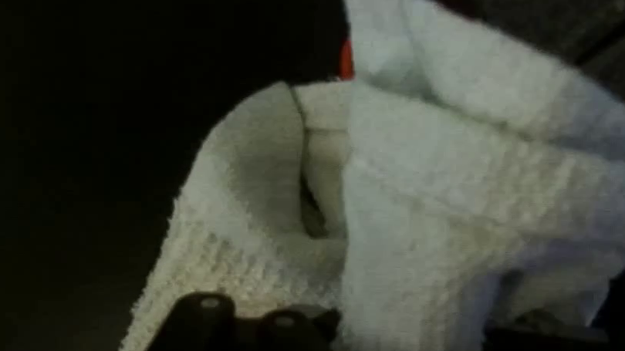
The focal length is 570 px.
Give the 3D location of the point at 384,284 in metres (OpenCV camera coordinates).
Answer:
(0.015, 0.023, 0.121)

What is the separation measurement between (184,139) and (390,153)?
0.092 metres

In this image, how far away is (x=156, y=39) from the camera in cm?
18.2

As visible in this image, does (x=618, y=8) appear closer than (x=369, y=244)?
No

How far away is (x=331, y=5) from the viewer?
0.184 meters

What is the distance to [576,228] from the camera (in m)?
0.113

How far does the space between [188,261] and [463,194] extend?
7.9 cm

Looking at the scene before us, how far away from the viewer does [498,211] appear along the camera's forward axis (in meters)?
0.112

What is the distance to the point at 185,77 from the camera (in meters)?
0.186

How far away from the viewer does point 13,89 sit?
0.595 feet

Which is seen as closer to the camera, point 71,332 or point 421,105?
point 421,105

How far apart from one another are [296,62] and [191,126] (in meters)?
0.041

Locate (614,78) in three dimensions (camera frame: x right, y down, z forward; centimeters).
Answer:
(10.2, -3.3, 19.8)

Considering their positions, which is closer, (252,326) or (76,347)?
(252,326)

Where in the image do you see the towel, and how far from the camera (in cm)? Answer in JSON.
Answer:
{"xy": [444, 176], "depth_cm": 11.4}

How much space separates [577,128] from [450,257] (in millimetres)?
35

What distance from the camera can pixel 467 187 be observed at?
0.113m

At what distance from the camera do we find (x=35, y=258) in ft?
0.641
